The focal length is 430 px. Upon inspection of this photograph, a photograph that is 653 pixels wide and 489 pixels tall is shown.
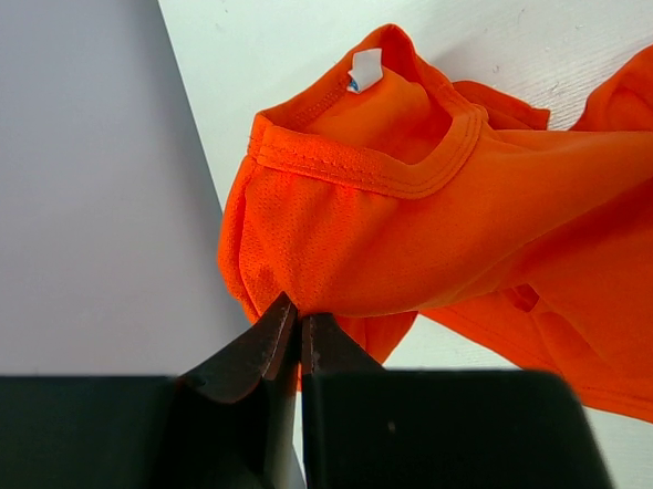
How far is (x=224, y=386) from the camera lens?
0.225 ft

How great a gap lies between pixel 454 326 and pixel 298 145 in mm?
277

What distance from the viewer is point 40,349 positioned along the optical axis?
1.115ft

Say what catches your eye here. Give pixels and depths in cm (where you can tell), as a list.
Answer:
- collar (413,180): 15.7 cm
- small white label (365,69)

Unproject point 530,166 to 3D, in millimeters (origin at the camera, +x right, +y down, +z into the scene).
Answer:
(88, -34, 187)

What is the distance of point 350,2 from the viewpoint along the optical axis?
369 millimetres

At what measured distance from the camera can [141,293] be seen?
1.387 feet

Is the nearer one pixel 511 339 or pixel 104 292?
pixel 511 339

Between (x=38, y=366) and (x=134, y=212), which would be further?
(x=134, y=212)

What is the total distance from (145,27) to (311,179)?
466 mm

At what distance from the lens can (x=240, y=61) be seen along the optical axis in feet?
1.45

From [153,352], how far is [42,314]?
0.11 meters

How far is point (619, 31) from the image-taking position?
0.916 feet

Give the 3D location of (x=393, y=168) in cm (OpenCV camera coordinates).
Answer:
(2.3, -2.6, 15.0)

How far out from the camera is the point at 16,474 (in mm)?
29

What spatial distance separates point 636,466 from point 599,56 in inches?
13.09

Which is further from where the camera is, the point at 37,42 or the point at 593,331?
the point at 37,42

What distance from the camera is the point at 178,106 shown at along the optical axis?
19.61 inches
